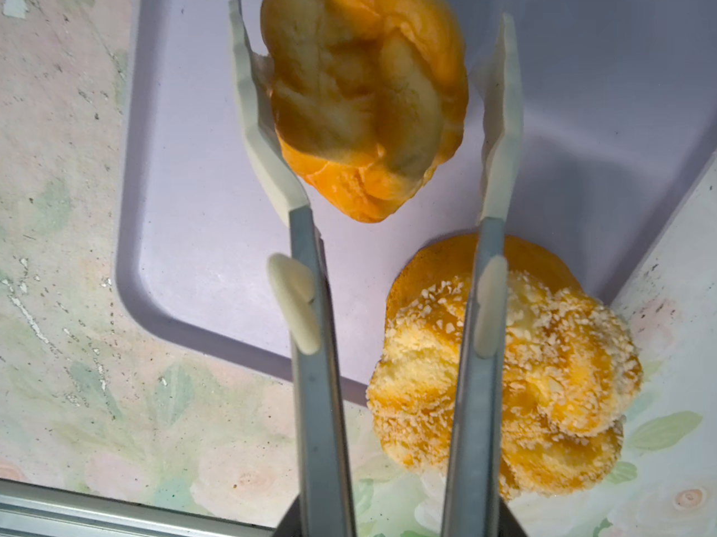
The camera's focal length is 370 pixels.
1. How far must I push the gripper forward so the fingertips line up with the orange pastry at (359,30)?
About 7.5 centimetres.
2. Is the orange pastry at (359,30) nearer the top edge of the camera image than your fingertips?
Yes.
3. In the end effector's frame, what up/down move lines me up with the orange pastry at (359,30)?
10.4 centimetres up.
